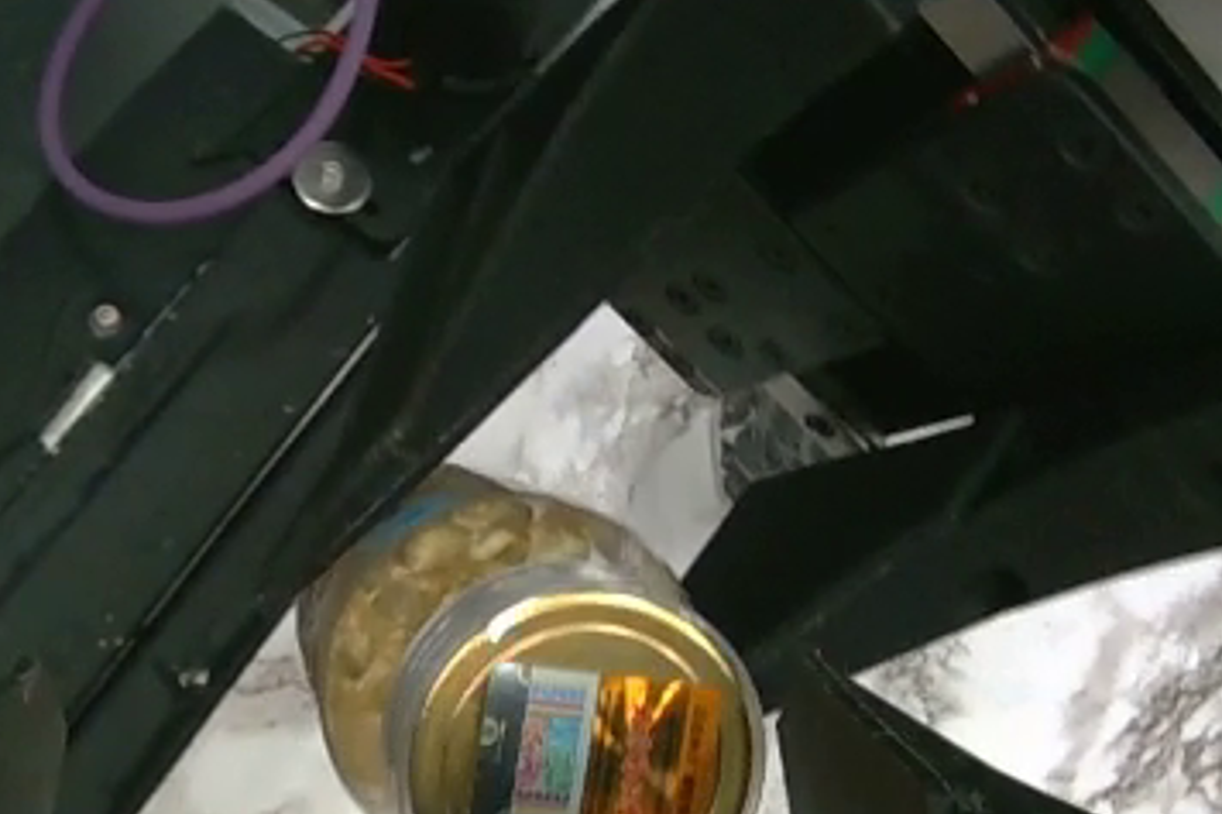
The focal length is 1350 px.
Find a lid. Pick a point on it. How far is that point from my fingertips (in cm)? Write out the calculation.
Where the fingertips would meet: at (414, 711), depth ≈ 14.9 cm
Lid: at (547, 661), depth ≈ 13.6 cm
Forward = object depth - fingertip depth = 13.6 - 14.9 = -1.3 cm
Right of the fingertips ≈ 1.4 cm
Down from the fingertips ≈ -0.7 cm
Total distance = √(forward² + right² + down²) = √((-1.3)² + 1.4² + (-0.7)²) = 2.0 cm
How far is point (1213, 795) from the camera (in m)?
0.520
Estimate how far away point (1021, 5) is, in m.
0.146
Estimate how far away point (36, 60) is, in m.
0.500
